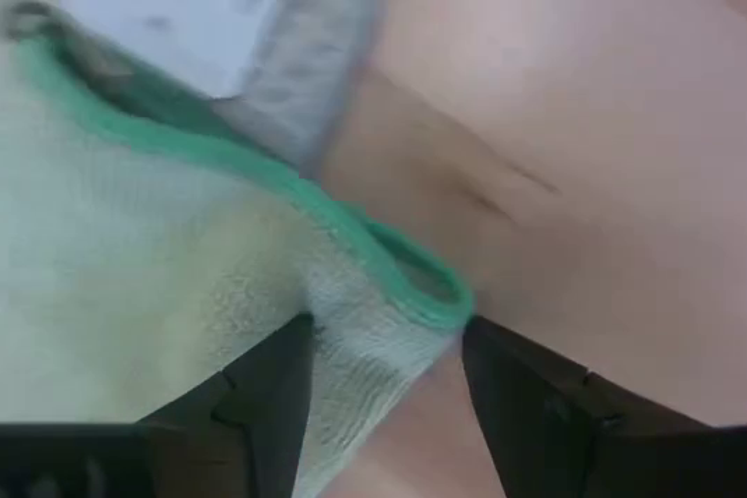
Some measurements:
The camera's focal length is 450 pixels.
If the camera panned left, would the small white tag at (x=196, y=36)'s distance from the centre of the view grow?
no
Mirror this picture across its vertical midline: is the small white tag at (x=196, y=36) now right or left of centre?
right
